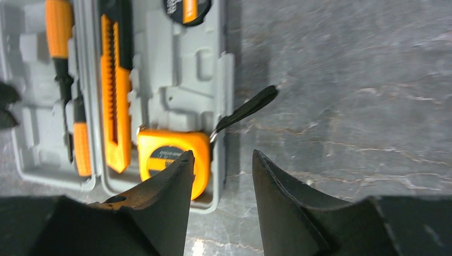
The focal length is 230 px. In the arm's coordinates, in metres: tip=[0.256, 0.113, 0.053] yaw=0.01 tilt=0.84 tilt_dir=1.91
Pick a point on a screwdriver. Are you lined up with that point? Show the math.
Screwdriver: at (58, 10)
Spot straight below the gripper: (242, 144)
Gap right in the image ≈ -0.176 m
Gap up in the image ≈ 0.123 m
Image right, in the arm's axes = (cos(yaw), sin(yaw)) = (cos(0.01), sin(0.01)) = (1.000, 0.010)
Image up, in the arm's axes = (-sin(yaw), cos(yaw)) = (-0.010, 1.000)
Move = gap right · image right + gap up · image up = -0.176 · (1.000, 0.010) + 0.123 · (-0.010, 1.000) = (-0.177, 0.121) m
New position = tip + move = (0.256, 0.113) + (-0.177, 0.121) = (0.079, 0.234) m
Distance to move = √((-0.177)² + 0.121²) = 0.214 m
Lined up (within 0.02 m)? 0.214 ≥ 0.02, so no
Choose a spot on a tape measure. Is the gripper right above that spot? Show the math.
Tape measure: at (187, 12)
Spot straight below the gripper: (242, 144)
Gap right in the image ≈ -0.039 m
Gap up in the image ≈ 0.103 m
Image right, in the arm's axes = (cos(yaw), sin(yaw)) = (cos(0.01), sin(0.01)) = (1.000, 0.010)
Image up, in the arm's axes = (-sin(yaw), cos(yaw)) = (-0.010, 1.000)
Move = gap right · image right + gap up · image up = -0.039 · (1.000, 0.010) + 0.103 · (-0.010, 1.000) = (-0.040, 0.103) m
New position = tip + move = (0.256, 0.113) + (-0.040, 0.103) = (0.216, 0.216) m
Distance to move = √((-0.040)² + 0.103²) = 0.110 m
Lined up (within 0.02 m)? 0.110 ≥ 0.02, so no
